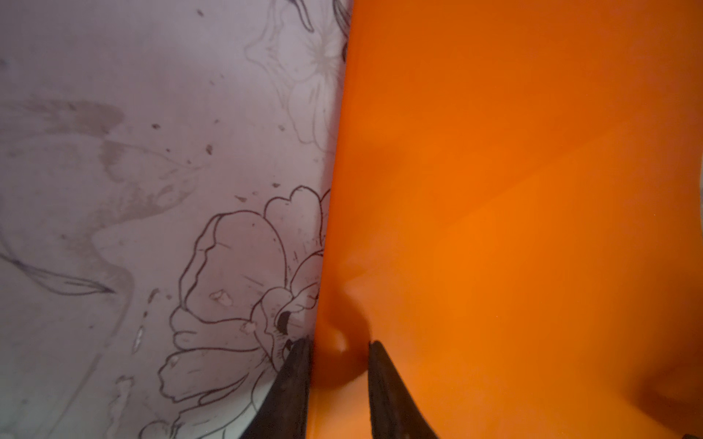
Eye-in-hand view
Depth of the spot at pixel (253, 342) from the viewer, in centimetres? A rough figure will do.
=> approx. 9 centimetres
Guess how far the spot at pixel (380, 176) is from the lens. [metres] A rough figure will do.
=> approx. 0.09 metres
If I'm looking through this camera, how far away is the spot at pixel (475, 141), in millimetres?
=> approx. 96 millimetres
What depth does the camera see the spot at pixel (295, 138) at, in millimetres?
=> approx. 86 millimetres
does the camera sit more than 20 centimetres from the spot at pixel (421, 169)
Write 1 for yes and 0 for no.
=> 0
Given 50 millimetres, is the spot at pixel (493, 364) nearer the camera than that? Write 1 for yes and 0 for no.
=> 0
